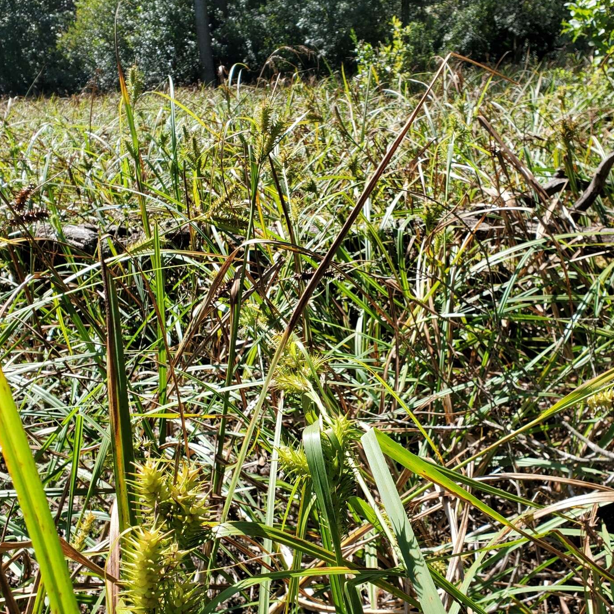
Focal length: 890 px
To grasp the spiky seed head seen at (174, 497), what opening width is needed?
I'd estimate 1.2 inches.

The green leaf seen at (119, 406): how wide?
0.4 inches wide.

Estimate how far from the lens the spiky seed head seen at (174, 497) is.
Around 16.3 inches.

Compute the depth of the green leaf seen at (119, 406) in camera coordinates.
It's about 20.2 inches away.

